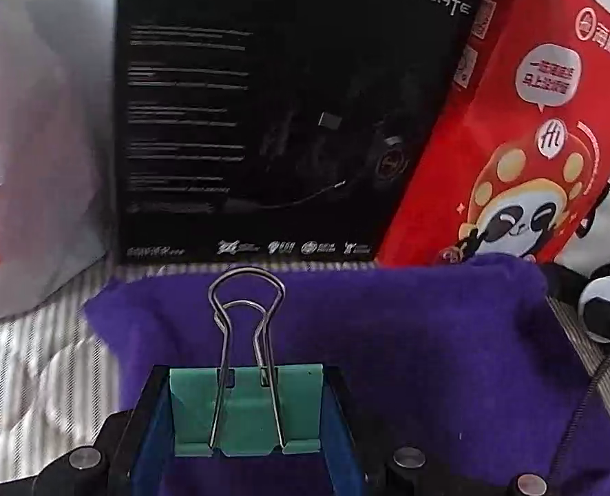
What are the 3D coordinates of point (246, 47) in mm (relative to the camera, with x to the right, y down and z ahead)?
(-28, -106, 204)

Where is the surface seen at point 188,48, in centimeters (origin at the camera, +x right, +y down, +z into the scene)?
(-5.7, -10.4, 19.5)

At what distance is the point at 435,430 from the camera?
0.823ft

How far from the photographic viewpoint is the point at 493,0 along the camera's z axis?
0.21m

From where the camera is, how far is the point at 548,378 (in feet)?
1.00

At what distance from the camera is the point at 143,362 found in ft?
0.66

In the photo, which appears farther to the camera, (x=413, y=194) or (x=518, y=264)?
(x=518, y=264)

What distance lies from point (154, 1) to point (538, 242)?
1.271 feet

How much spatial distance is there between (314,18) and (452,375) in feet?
0.82

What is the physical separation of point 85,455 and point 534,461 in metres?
0.30

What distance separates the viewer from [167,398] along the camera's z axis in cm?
9.9

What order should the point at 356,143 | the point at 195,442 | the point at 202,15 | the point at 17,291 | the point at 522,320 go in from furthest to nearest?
the point at 522,320
the point at 356,143
the point at 17,291
the point at 202,15
the point at 195,442

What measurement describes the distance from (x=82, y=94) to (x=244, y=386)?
0.19m

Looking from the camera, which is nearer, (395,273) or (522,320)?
(395,273)

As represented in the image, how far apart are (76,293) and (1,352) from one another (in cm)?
6.8

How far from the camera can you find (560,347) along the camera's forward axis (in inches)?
12.04

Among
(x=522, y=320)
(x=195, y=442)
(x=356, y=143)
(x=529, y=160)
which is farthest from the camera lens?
(x=522, y=320)

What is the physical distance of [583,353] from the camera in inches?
13.98

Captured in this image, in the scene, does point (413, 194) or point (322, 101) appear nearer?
point (322, 101)

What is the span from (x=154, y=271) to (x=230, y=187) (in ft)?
0.28

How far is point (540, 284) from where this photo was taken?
336mm

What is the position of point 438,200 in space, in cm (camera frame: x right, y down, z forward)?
(10.0, -3.5, 30.4)

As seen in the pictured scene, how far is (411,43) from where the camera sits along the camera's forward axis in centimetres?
22.6
